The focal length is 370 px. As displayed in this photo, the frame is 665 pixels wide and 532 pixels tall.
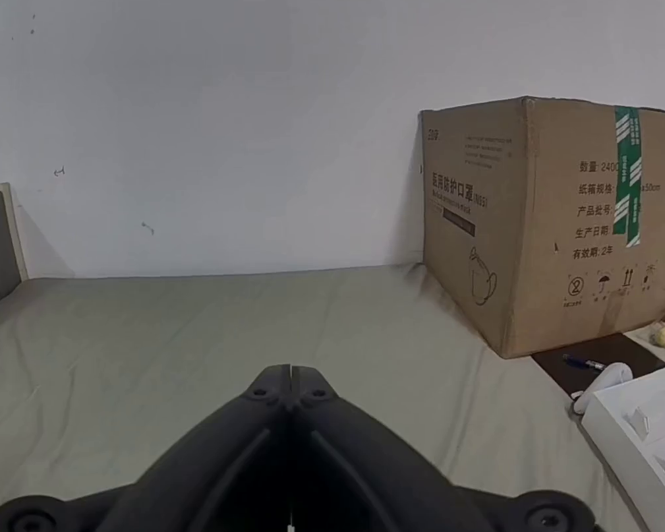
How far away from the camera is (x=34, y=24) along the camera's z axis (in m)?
0.859

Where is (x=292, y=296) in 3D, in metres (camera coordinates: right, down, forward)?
(-0.107, 0.086, 1.028)

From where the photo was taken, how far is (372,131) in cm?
112.6

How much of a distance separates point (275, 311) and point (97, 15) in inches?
44.99

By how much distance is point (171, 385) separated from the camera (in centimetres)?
64.3

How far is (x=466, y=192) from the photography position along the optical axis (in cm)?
84.9

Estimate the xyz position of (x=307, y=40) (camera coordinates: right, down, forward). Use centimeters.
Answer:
(-6.3, -68.9, 101.1)

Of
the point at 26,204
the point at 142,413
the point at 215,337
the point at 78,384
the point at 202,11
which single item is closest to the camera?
the point at 142,413

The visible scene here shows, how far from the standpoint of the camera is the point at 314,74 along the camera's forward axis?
3.447 feet

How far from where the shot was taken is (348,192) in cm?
118.4

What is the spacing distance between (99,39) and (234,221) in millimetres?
797

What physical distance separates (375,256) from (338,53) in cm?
67.3

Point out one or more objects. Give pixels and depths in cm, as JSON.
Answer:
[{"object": "bed", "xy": [175, 362], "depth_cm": 71.6}]

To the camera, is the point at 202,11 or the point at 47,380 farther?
the point at 202,11

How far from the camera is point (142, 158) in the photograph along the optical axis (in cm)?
108.4

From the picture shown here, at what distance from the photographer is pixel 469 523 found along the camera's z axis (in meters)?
0.052

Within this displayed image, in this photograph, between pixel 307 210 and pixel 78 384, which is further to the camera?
pixel 307 210
